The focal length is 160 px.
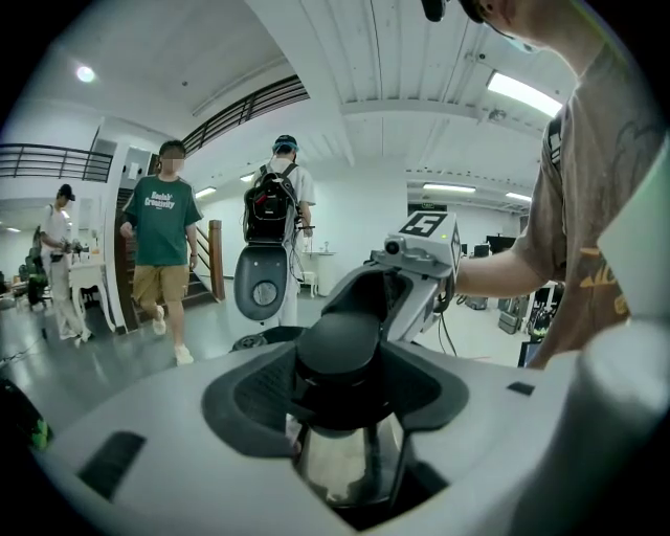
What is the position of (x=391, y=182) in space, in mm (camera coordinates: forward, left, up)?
(2532, -1001, 1506)

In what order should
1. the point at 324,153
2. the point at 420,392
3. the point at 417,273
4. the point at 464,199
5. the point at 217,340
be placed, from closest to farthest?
the point at 420,392 → the point at 417,273 → the point at 217,340 → the point at 324,153 → the point at 464,199

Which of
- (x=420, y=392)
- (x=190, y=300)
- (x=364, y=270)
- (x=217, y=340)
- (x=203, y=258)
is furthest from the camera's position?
(x=203, y=258)

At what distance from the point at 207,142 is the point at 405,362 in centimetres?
351.6

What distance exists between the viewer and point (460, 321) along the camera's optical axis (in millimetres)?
2047

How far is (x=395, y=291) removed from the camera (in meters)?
0.19

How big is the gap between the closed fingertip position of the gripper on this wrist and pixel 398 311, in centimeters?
5.4

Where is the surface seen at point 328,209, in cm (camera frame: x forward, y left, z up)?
(283.2, 12.4, 106.3)

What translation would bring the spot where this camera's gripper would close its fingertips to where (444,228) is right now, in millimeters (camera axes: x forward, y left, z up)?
(52, -121, 99)

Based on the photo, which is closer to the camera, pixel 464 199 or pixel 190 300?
pixel 190 300

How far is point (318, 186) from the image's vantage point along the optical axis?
2.82m

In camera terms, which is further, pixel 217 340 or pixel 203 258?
pixel 203 258

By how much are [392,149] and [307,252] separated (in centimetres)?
239.3

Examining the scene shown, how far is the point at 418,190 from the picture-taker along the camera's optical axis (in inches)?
133.58

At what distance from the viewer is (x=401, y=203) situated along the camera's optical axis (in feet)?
8.36

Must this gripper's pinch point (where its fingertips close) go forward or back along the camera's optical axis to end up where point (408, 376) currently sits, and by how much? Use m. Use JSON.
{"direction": "back", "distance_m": 0.039}

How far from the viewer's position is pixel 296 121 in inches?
64.94

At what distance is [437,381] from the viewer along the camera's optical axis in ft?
0.19

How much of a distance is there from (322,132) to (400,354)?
2.75 meters

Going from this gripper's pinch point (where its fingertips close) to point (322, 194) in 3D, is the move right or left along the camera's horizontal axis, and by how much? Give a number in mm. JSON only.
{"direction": "left", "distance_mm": 232}

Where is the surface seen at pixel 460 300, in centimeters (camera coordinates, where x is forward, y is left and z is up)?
(279.9, -265.8, -72.5)

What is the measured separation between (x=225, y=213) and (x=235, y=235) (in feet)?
2.21

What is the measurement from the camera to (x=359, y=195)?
8.772 feet

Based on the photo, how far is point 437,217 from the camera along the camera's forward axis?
0.18m

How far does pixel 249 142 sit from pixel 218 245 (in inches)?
67.96

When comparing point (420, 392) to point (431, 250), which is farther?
point (431, 250)

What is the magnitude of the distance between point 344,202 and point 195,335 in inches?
113.88
